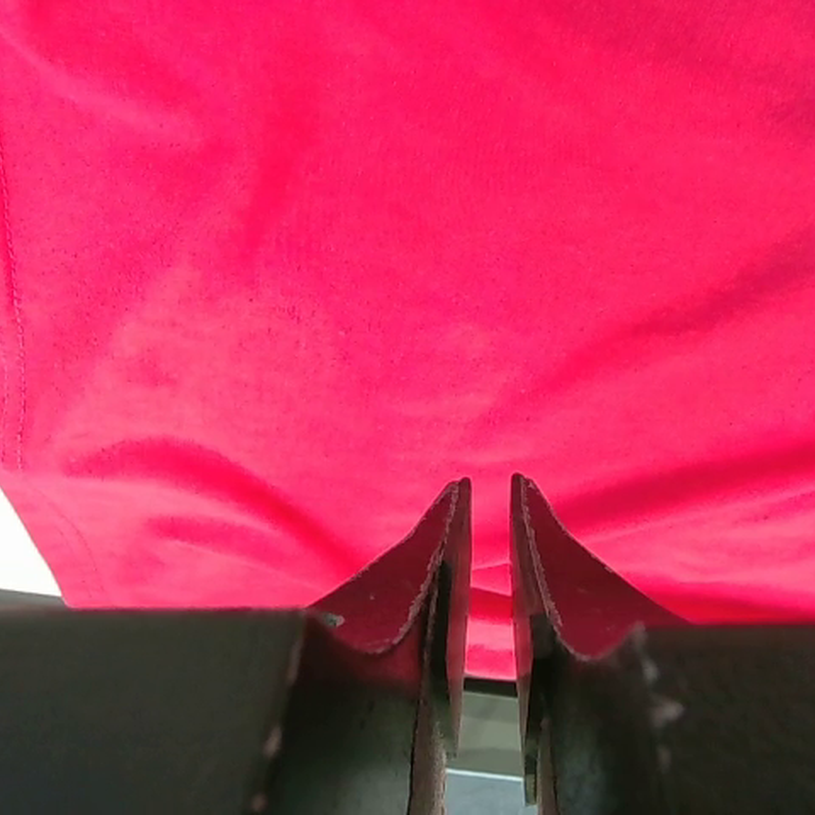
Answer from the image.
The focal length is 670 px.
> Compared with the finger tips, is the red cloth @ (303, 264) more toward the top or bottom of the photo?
Top.
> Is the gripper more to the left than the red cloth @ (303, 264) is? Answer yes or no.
No.
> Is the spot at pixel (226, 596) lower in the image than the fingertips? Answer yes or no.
Yes.
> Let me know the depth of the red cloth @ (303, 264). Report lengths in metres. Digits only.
0.179
